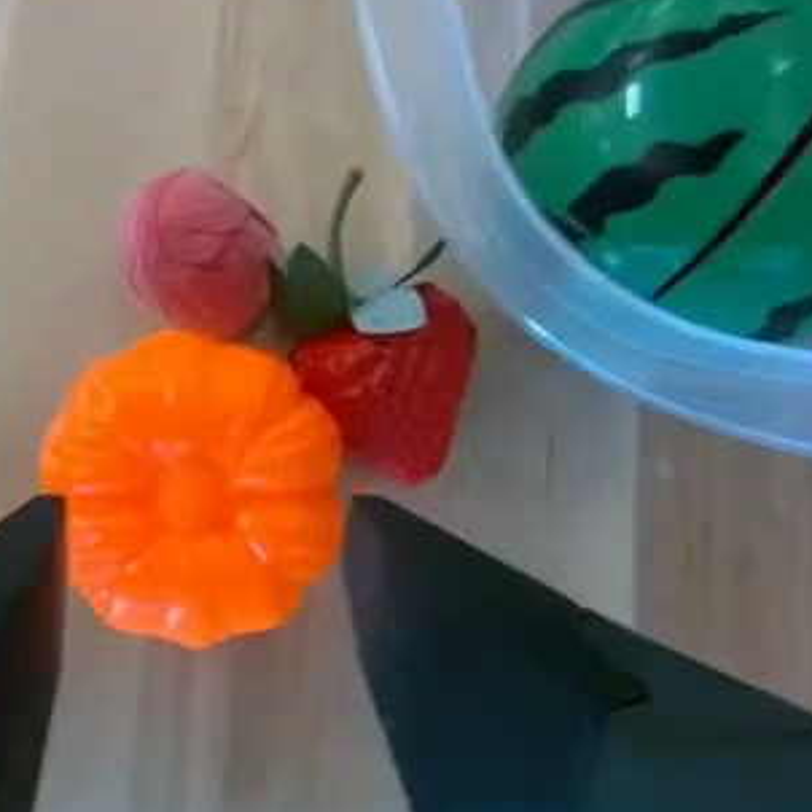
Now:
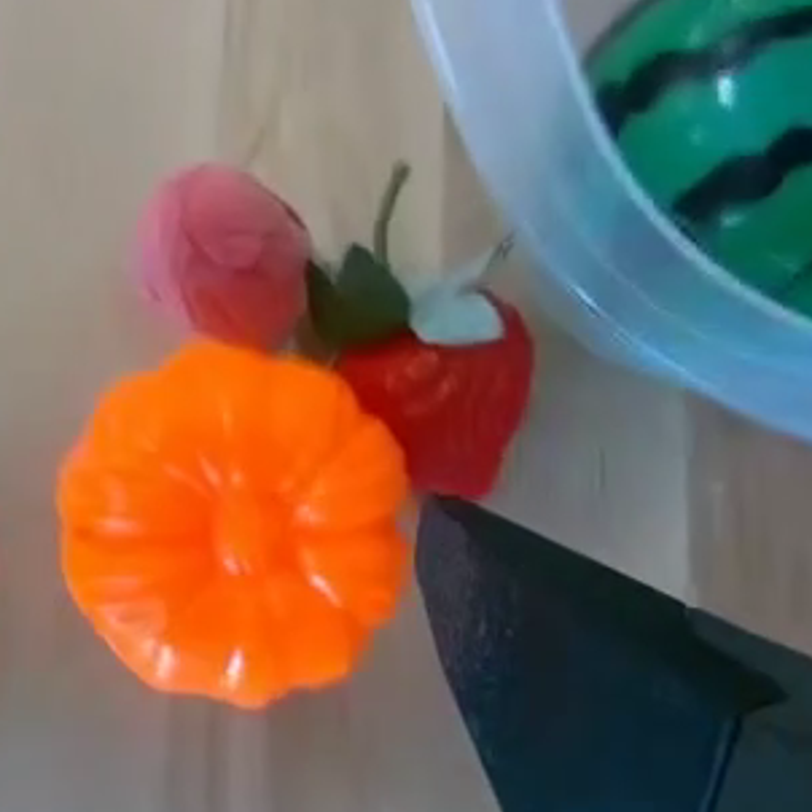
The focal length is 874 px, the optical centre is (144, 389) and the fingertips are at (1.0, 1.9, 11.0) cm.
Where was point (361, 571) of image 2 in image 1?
[285, 532]
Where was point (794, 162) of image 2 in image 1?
[665, 174]
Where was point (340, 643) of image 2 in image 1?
[267, 595]
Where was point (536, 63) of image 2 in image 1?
[450, 82]
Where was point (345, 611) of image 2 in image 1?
[271, 567]
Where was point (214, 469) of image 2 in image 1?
[158, 440]
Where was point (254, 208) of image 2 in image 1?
[217, 210]
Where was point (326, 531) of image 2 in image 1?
[256, 496]
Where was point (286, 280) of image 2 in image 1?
[246, 275]
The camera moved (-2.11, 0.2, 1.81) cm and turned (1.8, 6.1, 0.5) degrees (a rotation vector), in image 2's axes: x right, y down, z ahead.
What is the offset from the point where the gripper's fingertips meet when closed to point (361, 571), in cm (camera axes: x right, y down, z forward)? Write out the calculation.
Match in image 1: (285, 532)
Lens distortion: small
Without the rotation = (285, 532) rotated by (-1.8, -6.1, -0.5) degrees = (193, 558)
Disparity in x = 193 - 361 = -168 px
Pixels from centre = 193 - 144 = 49 px
Depth = (focal length * move right - pixels from centre * move ahead) / disparity = (874 * (-2.11) - 49 * 1.81) / (-168) = (-1844.14 - 88.69) / (-168) = -1932.83 / (-168) = 11.5 cm
Right of the camera = (x - centre x) * depth / focal length = (361 - 144) * 11.5 / 874 = 2.9 cm
Down from the camera = (y - centre y) * depth / focal length = (571 - 389) * 11.5 / 874 = 2.4 cm
Offset = (right, down, depth) - fingertips = (2.9, 2.4, 11.5) - (1.0, 1.9, 11.0) = (1.9, 0.5, 0.5) cm
Between the fingers? yes
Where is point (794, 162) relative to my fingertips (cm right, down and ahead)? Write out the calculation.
Match in image 1: (665, 174)
Lens distortion: small
Without the rotation = (665, 174) rotated by (-1.8, -6.1, -0.5) degrees = (541, 210)
Disparity in x = 541 - 794 = -253 px
Pixels from centre = 541 - 144 = 397 px
Depth = (focal length * move right - pixels from centre * move ahead) / disparity = (874 * (-2.11) - 397 * 1.81) / (-253) = (-1844.14 - 718.57) / (-253) = -2562.71 / (-253) = 10.1 cm
Right of the camera = (x - centre x) * depth / focal length = (794 - 144) * 10.1 / 874 = 7.5 cm
Down from the camera = (y - centre y) * depth / focal length = (162 - 389) * 10.1 / 874 = -2.6 cm
Offset = (right, down, depth) - fingertips = (7.5, -2.6, 10.1) - (1.0, 1.9, 11.0) = (6.5, -4.5, -0.9) cm
Between the fingers? no
